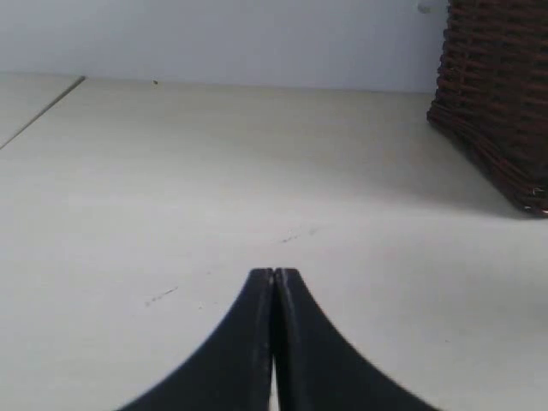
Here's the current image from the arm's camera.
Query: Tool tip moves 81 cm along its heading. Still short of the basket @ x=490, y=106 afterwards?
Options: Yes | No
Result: No
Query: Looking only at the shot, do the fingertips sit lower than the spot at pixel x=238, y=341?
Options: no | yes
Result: no
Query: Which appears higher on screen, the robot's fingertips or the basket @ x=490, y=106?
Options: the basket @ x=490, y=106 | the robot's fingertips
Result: the basket @ x=490, y=106
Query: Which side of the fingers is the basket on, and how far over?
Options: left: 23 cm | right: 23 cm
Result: right: 23 cm
